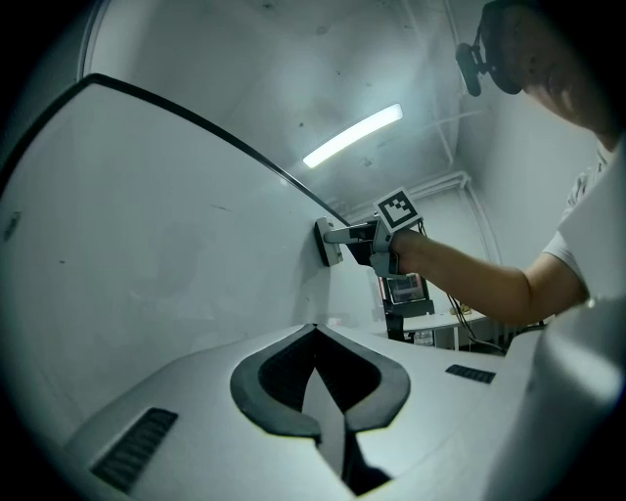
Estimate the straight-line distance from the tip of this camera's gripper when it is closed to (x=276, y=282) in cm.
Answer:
11.5

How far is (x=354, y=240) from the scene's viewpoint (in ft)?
0.931

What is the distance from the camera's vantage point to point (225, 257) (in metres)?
0.154

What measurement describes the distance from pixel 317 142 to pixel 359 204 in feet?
4.677

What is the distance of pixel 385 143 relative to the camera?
5.805 feet

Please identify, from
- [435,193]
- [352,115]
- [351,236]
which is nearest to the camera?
[351,236]

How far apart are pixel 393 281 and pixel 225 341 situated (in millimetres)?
3111

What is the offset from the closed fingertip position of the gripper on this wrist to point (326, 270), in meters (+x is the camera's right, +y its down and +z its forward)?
(0.025, -0.005, 0.232)

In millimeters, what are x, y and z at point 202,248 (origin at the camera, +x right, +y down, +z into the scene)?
(-115, -2, 135)

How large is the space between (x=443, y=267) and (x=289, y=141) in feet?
8.785

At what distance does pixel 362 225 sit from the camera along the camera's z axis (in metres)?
0.275

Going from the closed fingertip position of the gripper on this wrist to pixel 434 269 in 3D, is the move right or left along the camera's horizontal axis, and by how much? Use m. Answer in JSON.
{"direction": "right", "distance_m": 0.197}

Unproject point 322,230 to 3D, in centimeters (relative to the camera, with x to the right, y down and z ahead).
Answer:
(2.3, -4.4, 32.8)

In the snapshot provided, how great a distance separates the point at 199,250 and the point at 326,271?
26.2 cm

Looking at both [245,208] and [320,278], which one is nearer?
[245,208]

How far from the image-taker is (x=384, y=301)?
73.74 inches

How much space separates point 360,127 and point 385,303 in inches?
84.80

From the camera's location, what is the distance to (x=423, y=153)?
71.03 inches

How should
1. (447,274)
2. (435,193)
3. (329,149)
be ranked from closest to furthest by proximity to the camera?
(447,274) < (329,149) < (435,193)

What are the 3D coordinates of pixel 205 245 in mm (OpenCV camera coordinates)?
(-113, -5, 138)

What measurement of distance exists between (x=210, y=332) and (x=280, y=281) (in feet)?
0.378

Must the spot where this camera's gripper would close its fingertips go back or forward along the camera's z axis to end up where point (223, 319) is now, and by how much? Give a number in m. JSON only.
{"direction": "forward", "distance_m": 0.022}

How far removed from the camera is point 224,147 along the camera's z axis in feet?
0.593

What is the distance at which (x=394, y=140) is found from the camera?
1708 millimetres

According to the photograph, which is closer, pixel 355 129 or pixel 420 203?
pixel 355 129

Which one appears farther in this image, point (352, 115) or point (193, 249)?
point (352, 115)

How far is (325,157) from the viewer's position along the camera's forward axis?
1520 millimetres
